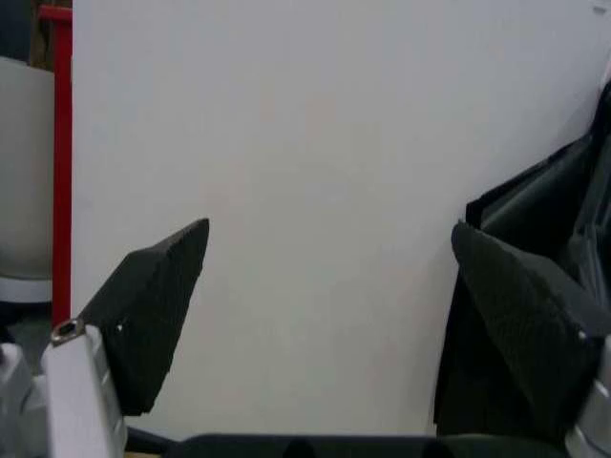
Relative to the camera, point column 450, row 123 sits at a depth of 0.426 metres.
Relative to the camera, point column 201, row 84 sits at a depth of 0.447 metres.
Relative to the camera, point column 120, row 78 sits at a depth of 0.456 metres.
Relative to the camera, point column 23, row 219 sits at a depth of 0.712 metres.
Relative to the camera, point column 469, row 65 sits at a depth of 0.412 metres.
